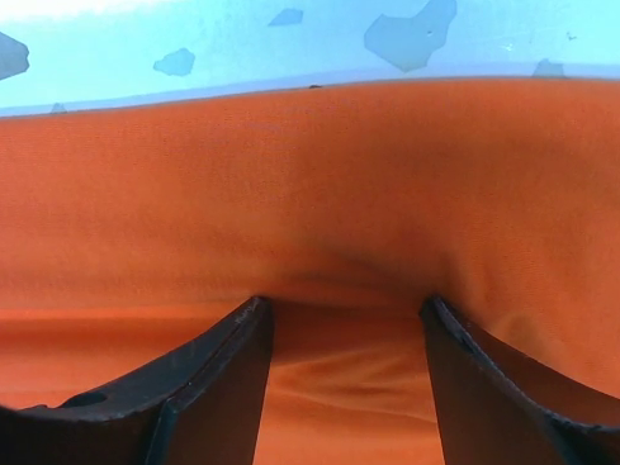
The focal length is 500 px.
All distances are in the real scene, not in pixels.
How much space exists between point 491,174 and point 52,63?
0.12 m

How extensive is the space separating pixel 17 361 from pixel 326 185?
0.12 metres

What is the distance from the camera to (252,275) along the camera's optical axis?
14.4 centimetres

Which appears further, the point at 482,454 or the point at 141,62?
the point at 141,62

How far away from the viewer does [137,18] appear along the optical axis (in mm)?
124

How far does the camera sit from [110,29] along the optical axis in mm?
126

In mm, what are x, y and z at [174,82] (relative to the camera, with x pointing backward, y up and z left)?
(-129, 38, 34)

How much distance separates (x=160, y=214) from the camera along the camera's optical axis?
14.0cm

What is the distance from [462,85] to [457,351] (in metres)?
0.06

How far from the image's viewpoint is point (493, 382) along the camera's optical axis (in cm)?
8.0

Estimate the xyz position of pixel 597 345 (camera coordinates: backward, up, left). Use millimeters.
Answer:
(-140, -34, -86)

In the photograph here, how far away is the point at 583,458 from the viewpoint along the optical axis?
0.156 feet

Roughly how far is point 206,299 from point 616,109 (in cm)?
12.1

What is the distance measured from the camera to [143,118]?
132 millimetres

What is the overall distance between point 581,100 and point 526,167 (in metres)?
0.02

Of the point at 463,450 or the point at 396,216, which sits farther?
the point at 396,216

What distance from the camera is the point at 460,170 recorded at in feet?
0.41

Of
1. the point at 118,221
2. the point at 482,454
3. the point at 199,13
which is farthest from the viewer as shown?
the point at 118,221

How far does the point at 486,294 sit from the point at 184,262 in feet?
0.28

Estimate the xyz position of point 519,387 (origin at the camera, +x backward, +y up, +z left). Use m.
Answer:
(-0.078, -0.025, -0.034)

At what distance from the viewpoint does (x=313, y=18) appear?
0.12 m

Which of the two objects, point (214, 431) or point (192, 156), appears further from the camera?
point (192, 156)

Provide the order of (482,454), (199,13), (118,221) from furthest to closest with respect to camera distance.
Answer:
(118,221) → (199,13) → (482,454)
